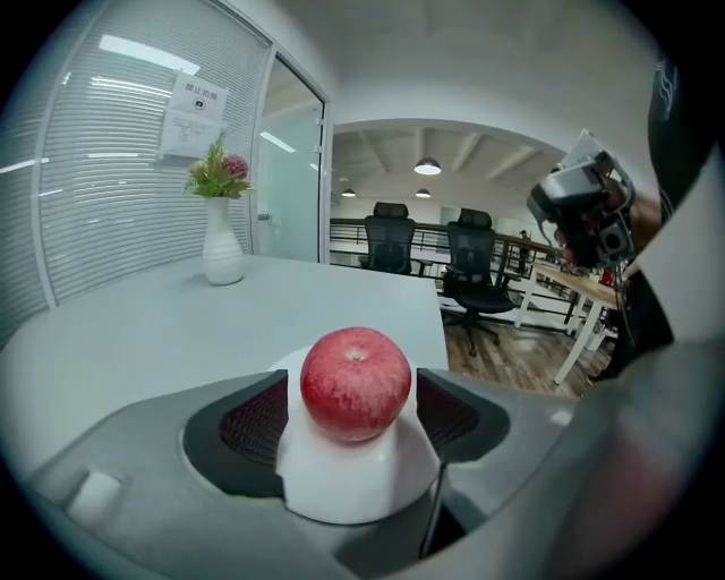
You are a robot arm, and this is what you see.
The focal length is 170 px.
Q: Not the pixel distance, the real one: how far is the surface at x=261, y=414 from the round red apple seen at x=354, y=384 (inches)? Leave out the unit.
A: 1.7
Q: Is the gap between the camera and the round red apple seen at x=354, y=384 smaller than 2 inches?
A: No.
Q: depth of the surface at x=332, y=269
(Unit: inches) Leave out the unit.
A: 20.7
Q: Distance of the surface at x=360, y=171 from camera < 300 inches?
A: Yes.
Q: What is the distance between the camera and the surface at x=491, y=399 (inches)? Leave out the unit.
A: 1.8
